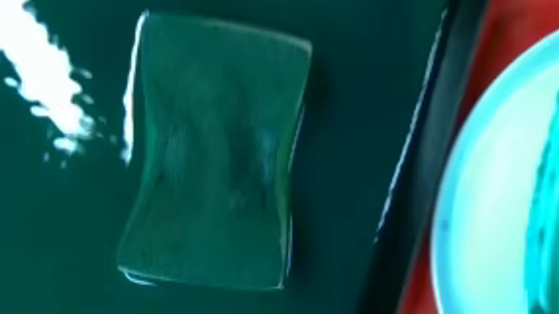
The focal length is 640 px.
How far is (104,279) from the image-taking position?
0.248 m

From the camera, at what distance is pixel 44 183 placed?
0.815ft

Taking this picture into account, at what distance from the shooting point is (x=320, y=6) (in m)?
0.248

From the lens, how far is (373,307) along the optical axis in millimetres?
242

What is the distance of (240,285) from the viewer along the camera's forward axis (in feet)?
0.741

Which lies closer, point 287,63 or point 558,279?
point 287,63

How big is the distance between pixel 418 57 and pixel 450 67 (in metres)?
0.014

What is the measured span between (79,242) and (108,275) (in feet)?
0.051

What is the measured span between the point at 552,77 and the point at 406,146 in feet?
0.217

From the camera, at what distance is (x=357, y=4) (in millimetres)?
248

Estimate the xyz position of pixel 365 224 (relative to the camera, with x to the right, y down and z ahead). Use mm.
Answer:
(34, 26, 247)

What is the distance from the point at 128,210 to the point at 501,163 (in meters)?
0.143

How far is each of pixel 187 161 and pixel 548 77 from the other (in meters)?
0.143

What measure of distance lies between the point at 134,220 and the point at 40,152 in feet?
0.149

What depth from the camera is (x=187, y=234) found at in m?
0.226

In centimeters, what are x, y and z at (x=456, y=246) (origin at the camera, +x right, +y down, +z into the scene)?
(7.0, 3.5, 24.6)

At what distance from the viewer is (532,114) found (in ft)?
0.809

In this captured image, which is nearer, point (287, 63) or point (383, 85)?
point (287, 63)

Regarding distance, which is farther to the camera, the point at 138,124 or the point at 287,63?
the point at 138,124

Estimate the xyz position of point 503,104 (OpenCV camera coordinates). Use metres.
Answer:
(0.088, -0.021, 0.245)

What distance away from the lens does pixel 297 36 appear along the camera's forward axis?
248mm
